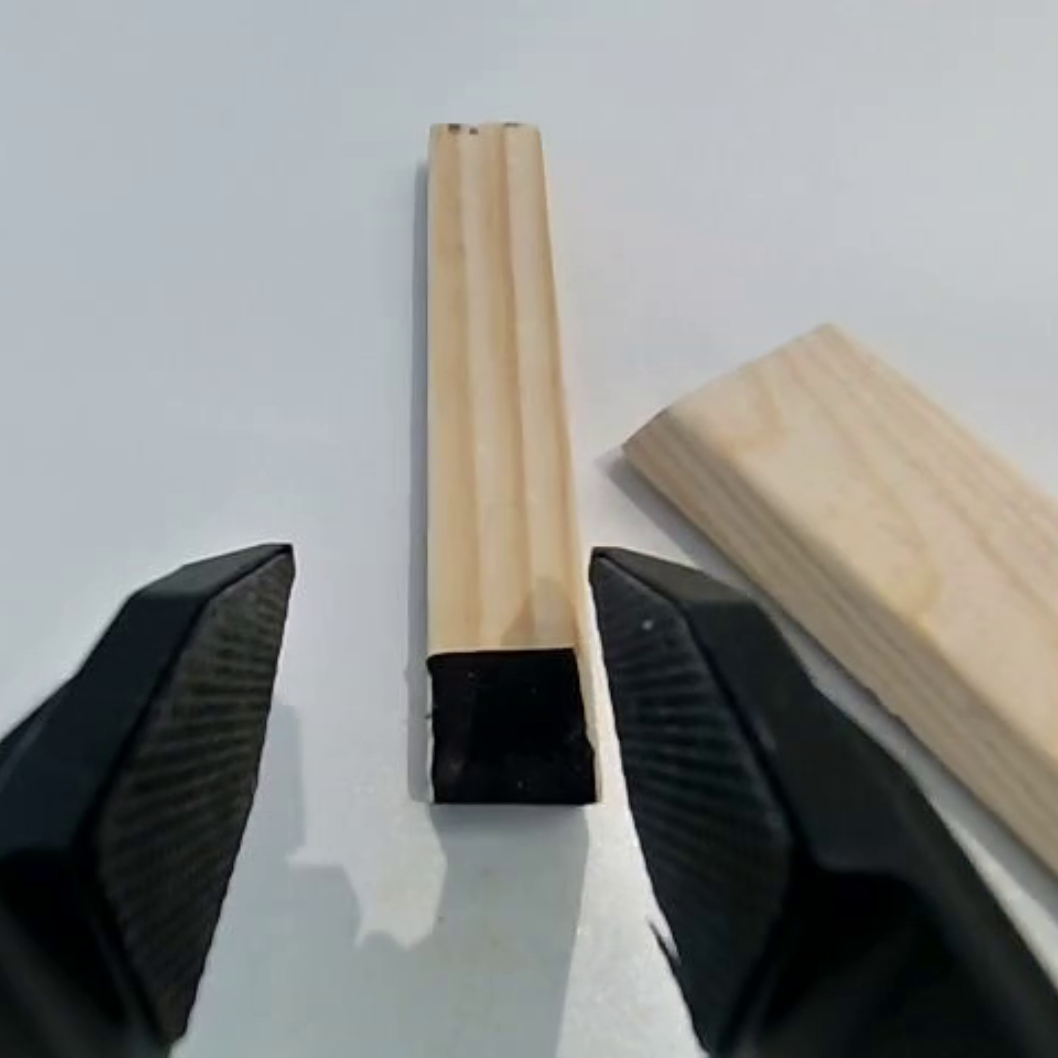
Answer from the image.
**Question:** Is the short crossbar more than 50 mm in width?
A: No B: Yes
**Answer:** A: No

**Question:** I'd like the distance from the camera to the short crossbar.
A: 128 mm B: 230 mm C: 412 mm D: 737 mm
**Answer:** A: 128 mm

